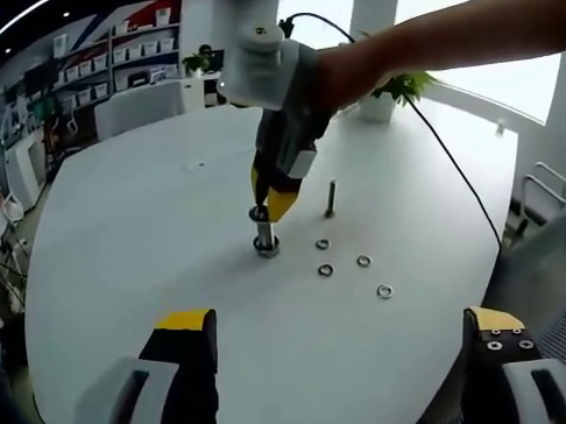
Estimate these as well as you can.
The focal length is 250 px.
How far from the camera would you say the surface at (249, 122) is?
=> The distance from the camera to the surface at (249, 122) comes out to 82.4 cm.
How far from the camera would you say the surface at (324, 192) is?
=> The distance from the camera to the surface at (324, 192) comes out to 43.9 cm.
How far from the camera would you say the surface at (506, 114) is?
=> The distance from the camera to the surface at (506, 114) comes out to 142.1 cm.
